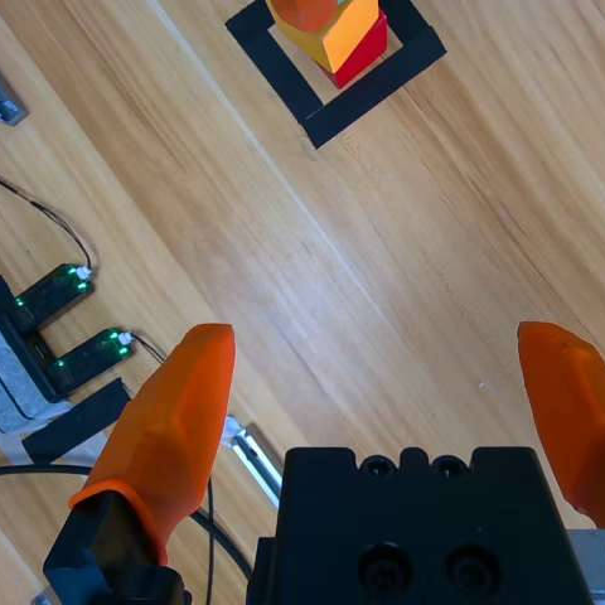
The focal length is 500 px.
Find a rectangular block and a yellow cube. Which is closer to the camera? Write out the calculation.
Rectangular block: pixel (373, 44), depth: about 29.3 cm
Yellow cube: pixel (330, 44), depth: about 24.9 cm
Compare the depths: 24.9 < 29.3
Closer to the camera: yellow cube
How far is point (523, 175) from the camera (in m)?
0.311
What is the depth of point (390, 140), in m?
0.316
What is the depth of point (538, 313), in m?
0.317
